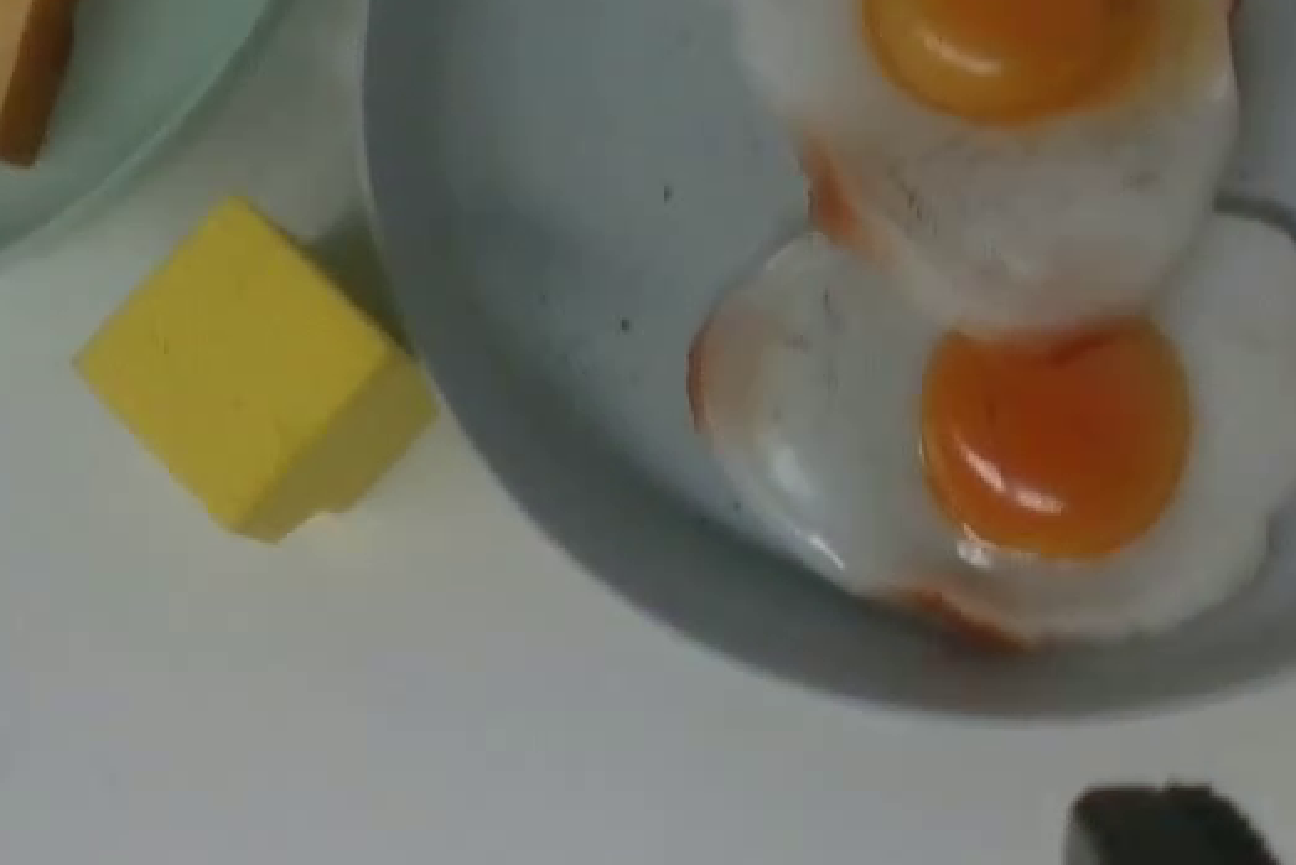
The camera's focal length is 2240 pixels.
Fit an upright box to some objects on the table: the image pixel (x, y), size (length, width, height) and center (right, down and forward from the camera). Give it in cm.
1. yellow cube: [271, 397], [3.9, 3.5, 3.3], [-5.4, -0.6, 33.1] cm

